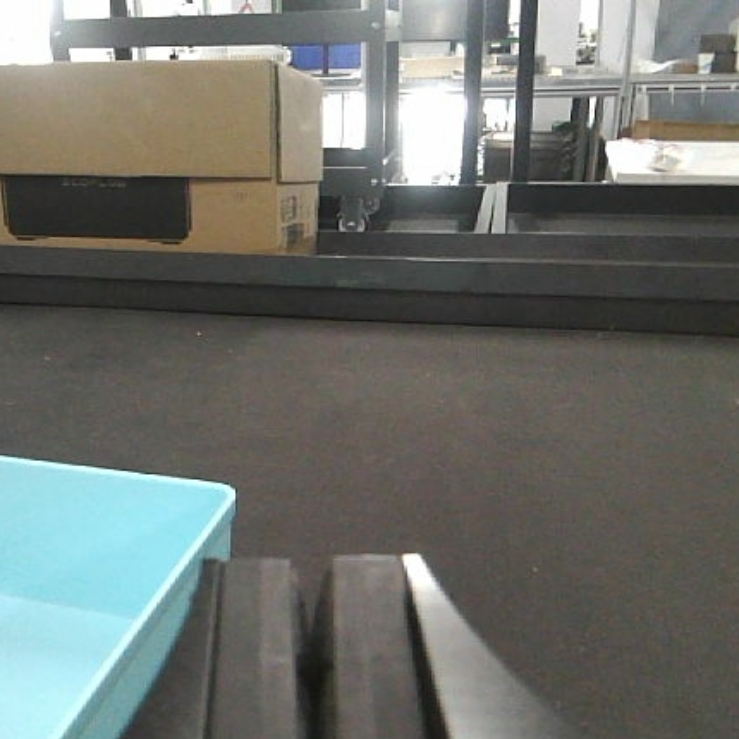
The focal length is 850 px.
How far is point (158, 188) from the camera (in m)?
1.05
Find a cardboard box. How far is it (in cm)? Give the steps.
Location: (174, 155)
Endpoints: (115, 62), (115, 246)
Size in pixels = 246 - 62 = 184 px
Physical size: about 22.1 cm
Depth = focal length * physical size / size in pixels = 850 * 22.1 / 184 = 102.1 cm
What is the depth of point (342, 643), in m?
0.10
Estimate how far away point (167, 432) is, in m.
0.77
